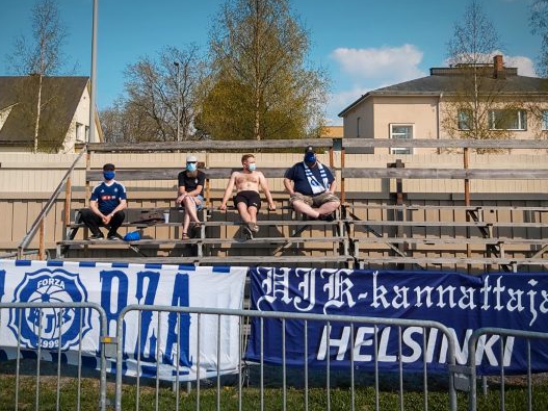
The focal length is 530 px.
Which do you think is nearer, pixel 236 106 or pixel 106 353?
pixel 106 353

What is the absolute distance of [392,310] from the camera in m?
6.16

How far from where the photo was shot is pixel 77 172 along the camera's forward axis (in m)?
11.0

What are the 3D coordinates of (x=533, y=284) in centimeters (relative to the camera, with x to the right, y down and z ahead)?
(297, 90, 625)

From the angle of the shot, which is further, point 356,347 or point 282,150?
point 282,150

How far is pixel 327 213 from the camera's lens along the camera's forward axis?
31.0ft

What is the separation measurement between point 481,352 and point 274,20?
44.9ft

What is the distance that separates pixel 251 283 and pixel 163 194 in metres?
5.15

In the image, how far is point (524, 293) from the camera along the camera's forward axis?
20.5 feet

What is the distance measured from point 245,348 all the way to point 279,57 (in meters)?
13.0

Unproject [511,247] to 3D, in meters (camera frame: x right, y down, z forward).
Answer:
(4.62, 0.81, 10.66)

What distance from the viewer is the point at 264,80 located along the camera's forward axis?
57.0 feet

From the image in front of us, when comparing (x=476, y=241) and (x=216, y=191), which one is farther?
(x=216, y=191)

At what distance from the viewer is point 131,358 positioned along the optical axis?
18.8ft

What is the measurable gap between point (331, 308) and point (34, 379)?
3.49 meters

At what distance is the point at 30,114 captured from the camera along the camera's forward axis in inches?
837

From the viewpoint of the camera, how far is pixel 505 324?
6.15 metres

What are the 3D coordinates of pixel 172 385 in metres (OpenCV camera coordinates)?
(-1.13, 2.00, 5.87)

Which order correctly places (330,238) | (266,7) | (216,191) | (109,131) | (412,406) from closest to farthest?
(412,406), (330,238), (216,191), (266,7), (109,131)

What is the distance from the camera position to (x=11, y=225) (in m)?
10.8

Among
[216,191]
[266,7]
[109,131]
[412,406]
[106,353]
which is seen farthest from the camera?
[109,131]

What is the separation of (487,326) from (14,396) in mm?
5156

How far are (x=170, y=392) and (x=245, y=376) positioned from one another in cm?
85
